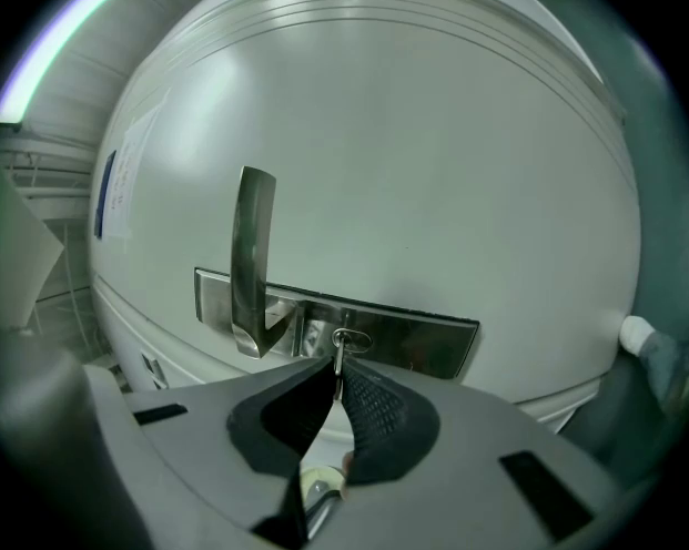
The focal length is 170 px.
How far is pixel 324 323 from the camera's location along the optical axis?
0.148 metres

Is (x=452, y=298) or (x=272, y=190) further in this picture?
(x=452, y=298)

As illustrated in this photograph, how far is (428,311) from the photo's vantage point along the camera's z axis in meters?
0.145

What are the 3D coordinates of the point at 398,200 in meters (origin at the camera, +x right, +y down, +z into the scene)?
(0.047, -0.065, 0.134)

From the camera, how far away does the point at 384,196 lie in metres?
0.135

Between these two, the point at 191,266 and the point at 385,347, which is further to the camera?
the point at 191,266

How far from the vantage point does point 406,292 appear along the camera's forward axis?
0.145 meters

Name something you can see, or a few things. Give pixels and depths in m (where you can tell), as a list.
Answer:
- key (338, 360)
- lock cylinder (351, 343): 0.149 m

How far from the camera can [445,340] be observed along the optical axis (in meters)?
0.141

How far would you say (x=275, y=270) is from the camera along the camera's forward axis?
0.156 meters

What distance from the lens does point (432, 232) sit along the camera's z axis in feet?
0.443

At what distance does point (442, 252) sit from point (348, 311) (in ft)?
0.320

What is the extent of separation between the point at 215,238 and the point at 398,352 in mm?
227

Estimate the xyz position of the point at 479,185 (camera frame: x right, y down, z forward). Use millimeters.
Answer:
(130, -85, 124)

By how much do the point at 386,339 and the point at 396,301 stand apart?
0.037 metres

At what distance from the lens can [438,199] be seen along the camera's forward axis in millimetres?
130

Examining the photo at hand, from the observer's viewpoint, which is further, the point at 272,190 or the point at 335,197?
the point at 335,197

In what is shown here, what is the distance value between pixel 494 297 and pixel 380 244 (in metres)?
0.131
